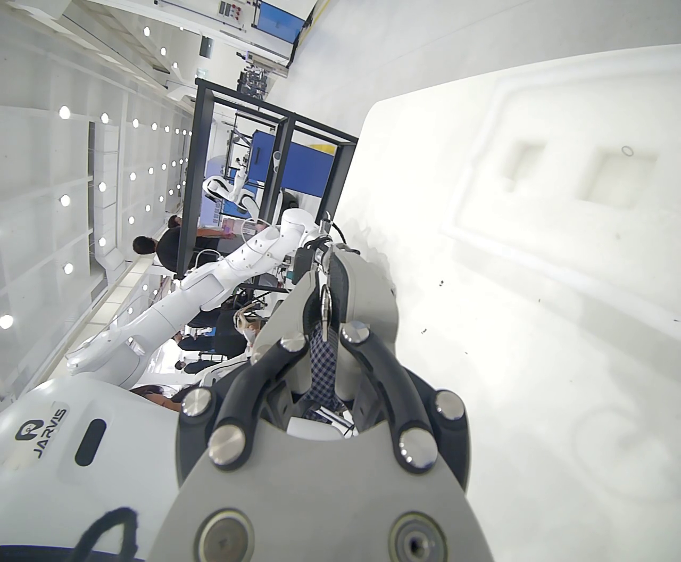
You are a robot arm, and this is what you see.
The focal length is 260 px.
What's the camera depth reading for the spot at pixel (464, 126)? Tell me briefly.
Approximately 38.4 cm.
How far off is the spot at pixel (283, 310) from whoever took this picture? Tell me briefly.
Around 10.5 cm.
Which one's nearer, the spot at pixel (494, 436) or the spot at pixel (423, 525)? Tell me briefly.
That would be the spot at pixel (423, 525).
depth of the spot at pixel (117, 155)
Tell me briefly.
Around 442.4 cm.
which one closer to camera, the spot at pixel (547, 98) or the spot at pixel (247, 424)? Tell me briefly.
Pretty sure it's the spot at pixel (247, 424).
